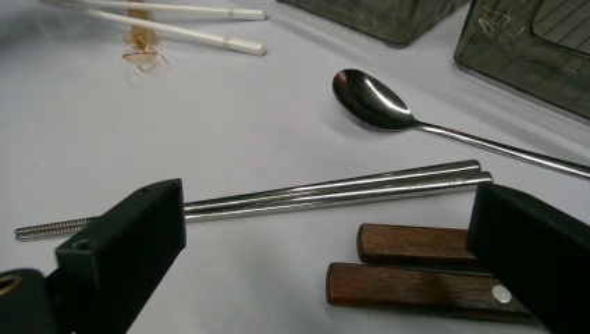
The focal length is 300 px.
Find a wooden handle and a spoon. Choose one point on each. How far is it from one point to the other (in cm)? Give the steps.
Wooden handle: at (443, 294), depth ~ 10.5 cm
Spoon: at (365, 96), depth ~ 16.7 cm
Gap in the image plane ~ 8.4 cm
Depth gap = 16.7 - 10.5 = 6.2 cm
Distance = sqrt(gap in the image plane**2 + depth gap**2) = sqrt(8.4**2 + 6.2**2) = 10.4 cm
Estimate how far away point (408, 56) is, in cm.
20.7
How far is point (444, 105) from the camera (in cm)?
17.5
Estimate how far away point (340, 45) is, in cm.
22.7
